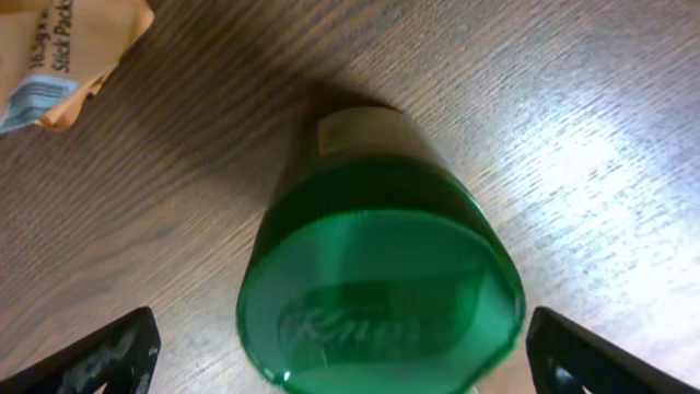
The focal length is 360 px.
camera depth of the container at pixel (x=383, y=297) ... 8 centimeters
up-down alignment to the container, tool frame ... Up 2 centimeters
